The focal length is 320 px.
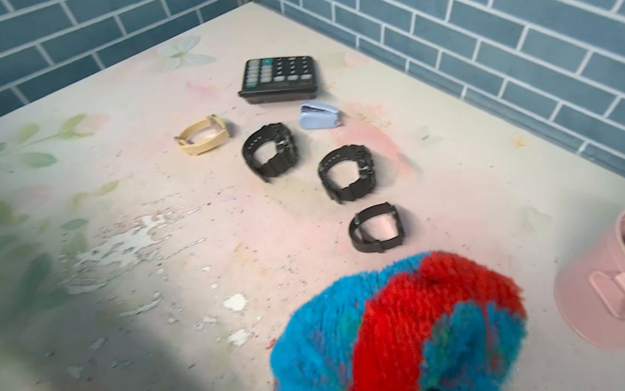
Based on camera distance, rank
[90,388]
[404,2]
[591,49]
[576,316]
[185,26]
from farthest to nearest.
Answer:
[185,26] > [404,2] > [591,49] > [90,388] > [576,316]

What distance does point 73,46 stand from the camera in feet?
2.094

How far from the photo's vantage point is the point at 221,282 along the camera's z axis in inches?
14.90

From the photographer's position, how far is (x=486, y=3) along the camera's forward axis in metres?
0.440

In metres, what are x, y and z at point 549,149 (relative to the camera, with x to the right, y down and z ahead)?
(0.377, -0.068, 0.447)

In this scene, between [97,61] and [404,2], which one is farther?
[97,61]

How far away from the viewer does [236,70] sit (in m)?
0.618

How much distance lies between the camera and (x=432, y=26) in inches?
20.58

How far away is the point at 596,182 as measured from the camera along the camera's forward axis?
40.4cm

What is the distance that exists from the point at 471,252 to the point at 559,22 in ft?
1.062

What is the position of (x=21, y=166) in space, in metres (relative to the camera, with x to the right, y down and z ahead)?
(-0.372, -0.036, 0.507)

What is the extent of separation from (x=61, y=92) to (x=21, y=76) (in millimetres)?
65

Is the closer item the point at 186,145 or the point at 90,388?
the point at 90,388

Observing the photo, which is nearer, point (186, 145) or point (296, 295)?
point (296, 295)

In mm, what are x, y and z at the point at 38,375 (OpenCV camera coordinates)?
(-241, 152, 346)

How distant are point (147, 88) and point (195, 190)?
240 millimetres

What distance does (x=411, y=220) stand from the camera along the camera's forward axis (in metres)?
0.400

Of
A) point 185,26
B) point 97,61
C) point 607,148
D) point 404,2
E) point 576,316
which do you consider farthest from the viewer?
point 185,26

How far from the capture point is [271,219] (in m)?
0.420

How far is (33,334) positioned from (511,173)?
58.2 cm

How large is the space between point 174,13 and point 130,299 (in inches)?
22.41

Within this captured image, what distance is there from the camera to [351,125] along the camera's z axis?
1.678 feet

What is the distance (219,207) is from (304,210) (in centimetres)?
10.7
